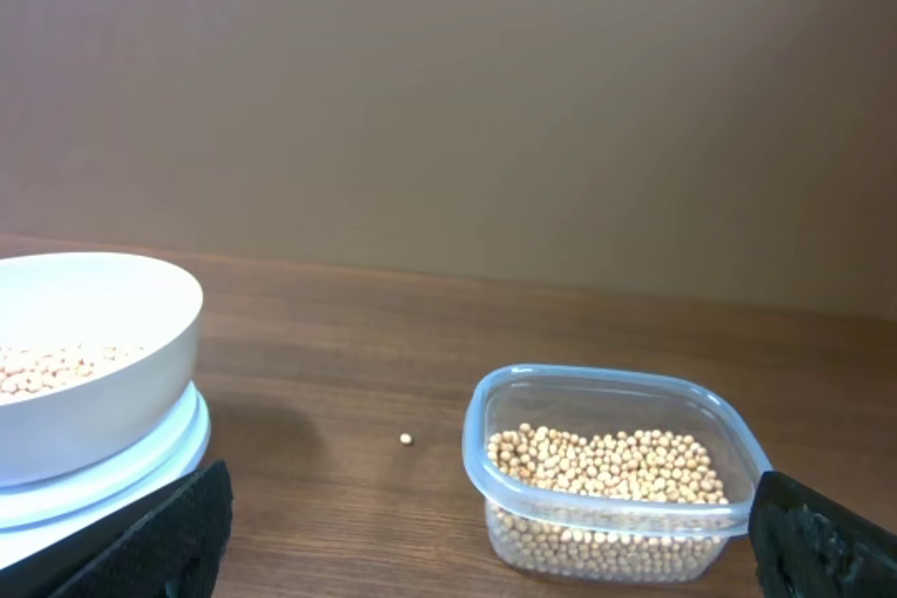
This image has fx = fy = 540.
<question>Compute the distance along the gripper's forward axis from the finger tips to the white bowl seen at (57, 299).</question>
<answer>24.1cm</answer>
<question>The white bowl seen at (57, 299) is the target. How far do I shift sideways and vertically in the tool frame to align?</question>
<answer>28.5cm to the left / 7.4cm down</answer>
